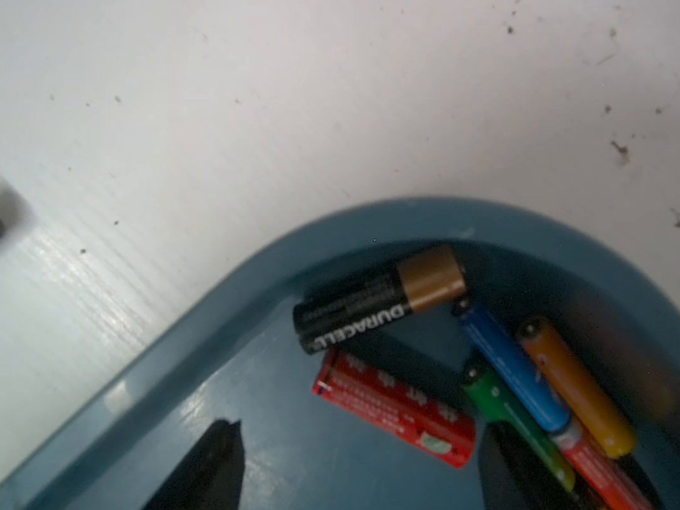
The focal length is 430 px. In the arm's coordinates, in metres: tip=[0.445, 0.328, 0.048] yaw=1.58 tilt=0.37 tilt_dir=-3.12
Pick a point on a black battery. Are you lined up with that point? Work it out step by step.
Black battery: pixel (378, 300)
Spot straight below the gripper: (352, 386)
Offset right in the image ≈ 0.006 m
Offset up in the image ≈ 0.023 m
Image right, in the arm's axes = (cos(yaw), sin(yaw)) = (cos(1.58), sin(1.58)) = (-0.009, 1.000)
Image up, in the arm's axes = (-sin(yaw), cos(yaw)) = (-1.000, -0.009)
Move = offset right × image right + offset up × image up = 0.006 × (-0.009, 1.000) + 0.023 × (-1.000, -0.009) = (-0.023, 0.006) m
Target = tip + move = (0.445, 0.328) + (-0.023, 0.006) = (0.422, 0.334) m
Length of the move = √((-0.023)² + 0.006²) = 0.024 m
Lined up (within 0.02 m)? 0.024 ≥ 0.02, so no
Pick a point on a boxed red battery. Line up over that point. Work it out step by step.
Boxed red battery: pixel (393, 411)
Spot straight below the gripper: (352, 386)
Offset right in the image ≈ 0.011 m
Offset up in the image ≈ -0.006 m
Image right, in the arm's axes = (cos(yaw), sin(yaw)) = (cos(1.58), sin(1.58)) = (-0.009, 1.000)
Image up, in the arm's axes = (-sin(yaw), cos(yaw)) = (-1.000, -0.009)
Move = offset right × image right + offset up × image up = 0.011 × (-0.009, 1.000) + (-0.006) × (-1.000, -0.009) = (0.006, 0.011) m
Target = tip + move = (0.445, 0.328) + (0.006, 0.011) = (0.451, 0.339) m
Length of the move = √(0.006² + 0.011²) = 0.013 m
Lined up already (within 0.02 m)? 0.013 < 0.02, so yes
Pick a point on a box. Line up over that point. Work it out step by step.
Box: pixel (161, 350)
Spot straight below the gripper: (352, 386)
Offset right in the image ≈ -0.030 m
Offset up in the image ≈ 0.032 m
Image right, in the arm's axes = (cos(yaw), sin(yaw)) = (cos(1.58), sin(1.58)) = (-0.009, 1.000)
Image up, in the arm's axes = (-sin(yaw), cos(yaw)) = (-1.000, -0.009)
Move = offset right × image right + offset up × image up = -0.030 × (-0.009, 1.000) + 0.032 × (-1.000, -0.009) = (-0.032, -0.030) m
Target = tip + move = (0.445, 0.328) + (-0.032, -0.030) = (0.413, 0.298) m
Length of the move = √((-0.032)² + (-0.030)²) = 0.044 m
Lined up already (within 0.02 m)? 0.044 ≥ 0.02, so no
